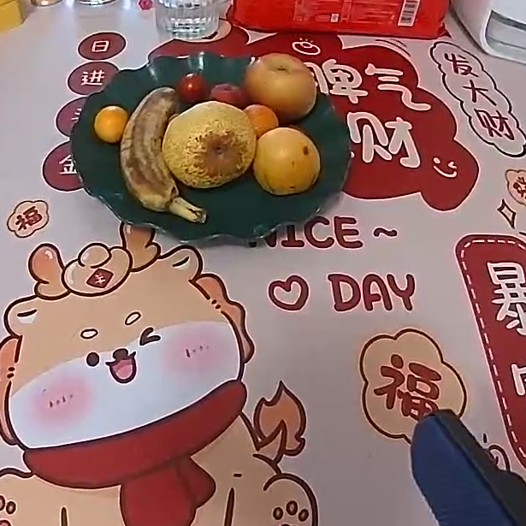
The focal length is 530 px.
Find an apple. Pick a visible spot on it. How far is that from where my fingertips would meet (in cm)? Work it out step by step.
Where the fingertips would meet: at (184, 402), depth ≈ 13.1 cm
Apple: at (280, 80), depth ≈ 43.4 cm
Forward = object depth − fingertip depth = 43.4 − 13.1 = 30.3 cm
Right of the fingertips ≈ 8.4 cm
Down from the fingertips ≈ -19.5 cm
Total distance = √(forward² + right² + down²) = √(30.3² + 8.4² + (-19.5)²) = 37.0 cm
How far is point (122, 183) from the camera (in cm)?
41.9
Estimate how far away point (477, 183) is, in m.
0.446
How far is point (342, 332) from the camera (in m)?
0.358
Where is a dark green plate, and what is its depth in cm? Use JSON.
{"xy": [242, 212], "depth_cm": 40.9}
